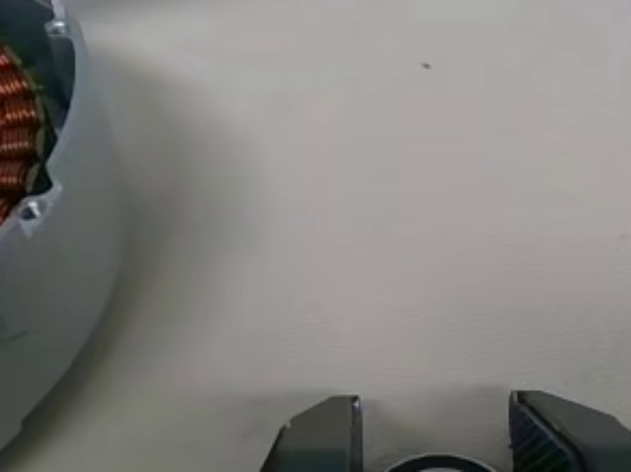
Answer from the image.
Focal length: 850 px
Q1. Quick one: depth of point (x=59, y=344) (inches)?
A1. 4.0 inches

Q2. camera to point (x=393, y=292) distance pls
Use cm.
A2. 11.6 centimeters

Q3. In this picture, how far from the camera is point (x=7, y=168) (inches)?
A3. 4.1 inches

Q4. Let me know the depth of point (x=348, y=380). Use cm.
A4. 10.6 centimeters

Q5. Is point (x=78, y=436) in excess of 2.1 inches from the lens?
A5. Yes

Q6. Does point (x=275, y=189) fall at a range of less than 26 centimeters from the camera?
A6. Yes

